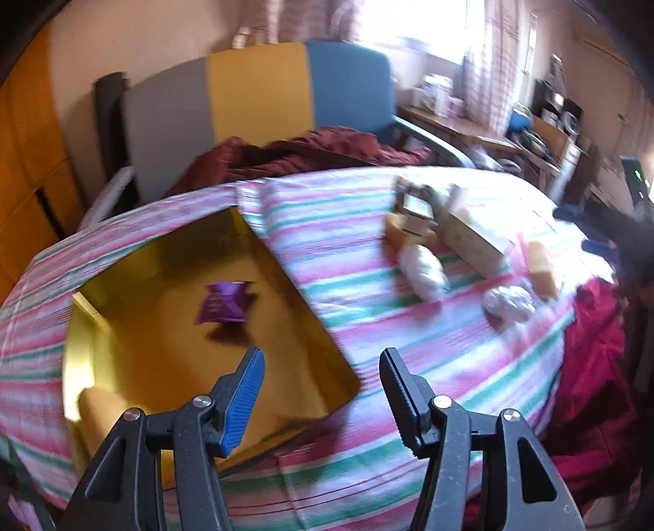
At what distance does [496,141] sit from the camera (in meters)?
0.85

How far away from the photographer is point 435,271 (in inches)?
10.26

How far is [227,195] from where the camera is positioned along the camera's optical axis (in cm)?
42.6

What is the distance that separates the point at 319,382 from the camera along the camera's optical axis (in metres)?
0.22

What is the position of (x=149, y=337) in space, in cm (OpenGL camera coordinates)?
(-20.1, -6.1, -24.1)

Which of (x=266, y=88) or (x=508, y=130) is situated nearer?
(x=266, y=88)

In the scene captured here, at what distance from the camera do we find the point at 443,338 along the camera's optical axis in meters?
0.24

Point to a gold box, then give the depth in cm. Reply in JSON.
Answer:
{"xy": [134, 367], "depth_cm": 21.6}

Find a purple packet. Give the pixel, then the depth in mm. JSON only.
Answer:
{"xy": [226, 303], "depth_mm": 232}

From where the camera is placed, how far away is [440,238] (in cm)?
35.1

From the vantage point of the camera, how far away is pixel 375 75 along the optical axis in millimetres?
755

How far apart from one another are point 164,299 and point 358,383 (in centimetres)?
25.6

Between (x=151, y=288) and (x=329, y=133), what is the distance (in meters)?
0.56

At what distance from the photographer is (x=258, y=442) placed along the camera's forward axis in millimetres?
180

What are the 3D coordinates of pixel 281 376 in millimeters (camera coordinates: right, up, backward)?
(-37, -84, -221)

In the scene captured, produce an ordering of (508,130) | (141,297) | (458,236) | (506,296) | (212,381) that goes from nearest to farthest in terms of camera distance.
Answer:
(212,381), (506,296), (141,297), (458,236), (508,130)

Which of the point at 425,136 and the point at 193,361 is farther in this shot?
the point at 425,136

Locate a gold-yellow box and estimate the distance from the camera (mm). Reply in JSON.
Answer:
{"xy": [171, 359], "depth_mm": 227}

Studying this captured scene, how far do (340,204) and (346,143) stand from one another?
28.2 cm

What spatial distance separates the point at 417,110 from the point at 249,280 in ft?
4.46
